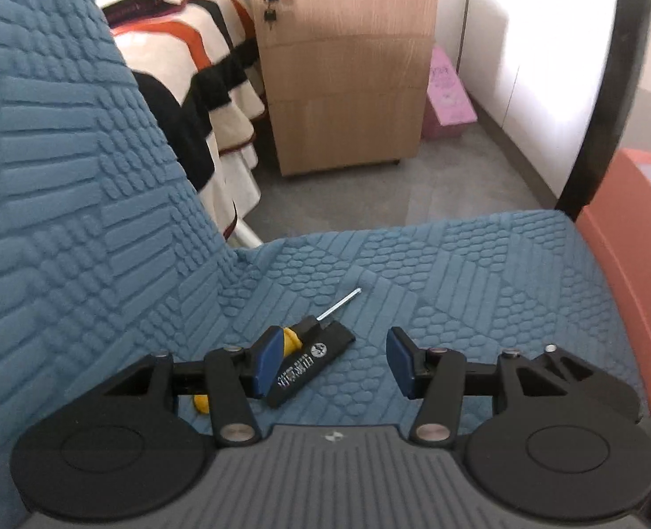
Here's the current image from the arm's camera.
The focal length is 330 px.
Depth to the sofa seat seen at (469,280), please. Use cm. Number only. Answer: 27.6
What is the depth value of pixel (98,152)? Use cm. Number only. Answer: 13.0
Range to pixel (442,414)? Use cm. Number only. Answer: 6.6
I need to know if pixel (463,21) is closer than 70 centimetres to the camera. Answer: no
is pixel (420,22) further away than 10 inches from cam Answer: yes
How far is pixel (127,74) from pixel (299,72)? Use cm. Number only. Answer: 61.4
